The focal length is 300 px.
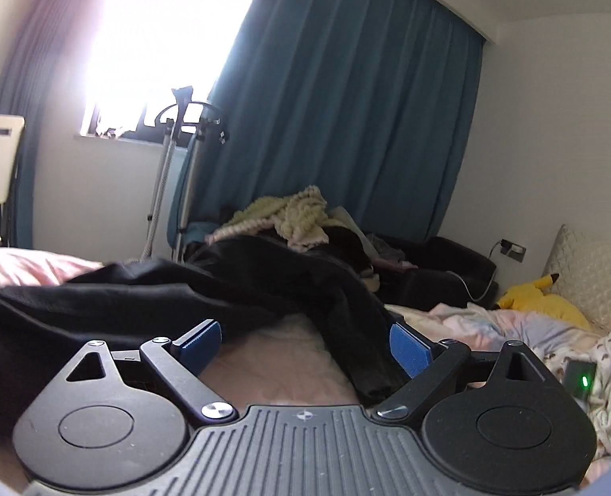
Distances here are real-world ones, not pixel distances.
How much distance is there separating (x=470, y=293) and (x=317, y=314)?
42.82 inches

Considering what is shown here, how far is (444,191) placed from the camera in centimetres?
190.9

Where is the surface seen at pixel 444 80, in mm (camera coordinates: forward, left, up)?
(1612, -930, 1129)

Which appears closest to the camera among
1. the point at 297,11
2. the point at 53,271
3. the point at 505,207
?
the point at 53,271

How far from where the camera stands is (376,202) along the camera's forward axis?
177.9cm

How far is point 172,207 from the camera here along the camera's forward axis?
1300 mm

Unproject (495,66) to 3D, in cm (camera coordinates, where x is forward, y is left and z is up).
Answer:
(150.8, -135.7, 129.8)

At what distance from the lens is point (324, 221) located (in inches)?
54.01

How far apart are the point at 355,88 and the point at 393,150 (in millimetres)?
445

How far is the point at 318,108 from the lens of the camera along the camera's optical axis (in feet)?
4.909

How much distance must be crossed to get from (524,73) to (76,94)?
272.0 centimetres

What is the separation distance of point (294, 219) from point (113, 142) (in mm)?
1082

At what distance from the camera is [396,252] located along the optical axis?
67.22 inches

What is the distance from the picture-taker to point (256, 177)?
1515 mm

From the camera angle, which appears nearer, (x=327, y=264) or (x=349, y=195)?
(x=327, y=264)

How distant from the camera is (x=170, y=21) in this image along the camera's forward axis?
3.962 feet

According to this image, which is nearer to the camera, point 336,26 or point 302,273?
point 302,273

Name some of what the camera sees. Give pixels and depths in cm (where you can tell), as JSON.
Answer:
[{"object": "blue curtain", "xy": [349, 126], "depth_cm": 157.2}, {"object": "green light", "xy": [581, 381]}, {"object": "yellow plush toy", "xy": [539, 301], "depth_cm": 80.0}, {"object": "garment steamer", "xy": [182, 106], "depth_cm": 106.6}]
